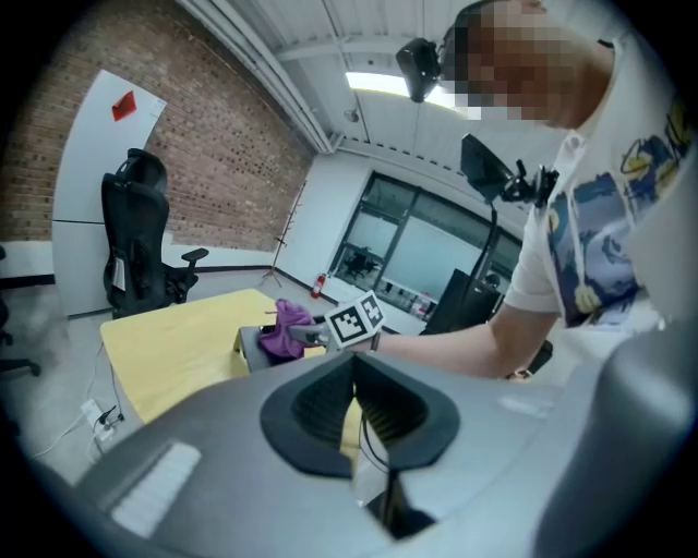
Q: Looking at this photo, what's the depth of pixel [386, 154]?
A: Depth: 2.377 m.
Q: Between pixel [217, 241] and the cloth near [286, 328], what's closest to the camera?
A: Closer: the cloth near [286, 328]
Q: Along the viewing direction, how far away is pixel [389, 339]?
A: Looks like 0.278 m.
Q: How much distance separates the camera from pixel [423, 314]?
A: I'd say 2.687 m.
Q: Which of pixel [272, 340] and pixel [227, 195] is the camera farther from?
A: The farther one is pixel [227, 195].
Q: Calculate the distance from the cloth near [286, 328] to pixel [386, 154].
A: 3.042 m or so.
